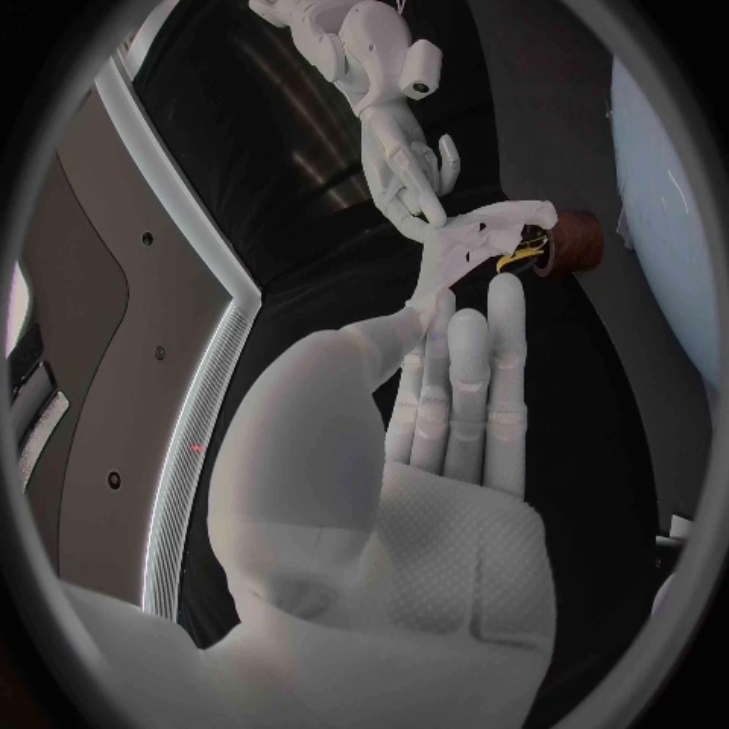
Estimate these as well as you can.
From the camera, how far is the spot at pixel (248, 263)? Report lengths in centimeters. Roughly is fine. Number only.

136

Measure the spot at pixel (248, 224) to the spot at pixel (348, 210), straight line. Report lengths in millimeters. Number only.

694

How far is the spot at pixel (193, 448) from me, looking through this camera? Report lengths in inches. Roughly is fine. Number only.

37

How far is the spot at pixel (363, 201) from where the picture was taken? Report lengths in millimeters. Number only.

1014

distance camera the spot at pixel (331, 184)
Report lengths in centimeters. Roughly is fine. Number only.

95

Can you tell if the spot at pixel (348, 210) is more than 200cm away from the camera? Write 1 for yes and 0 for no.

0

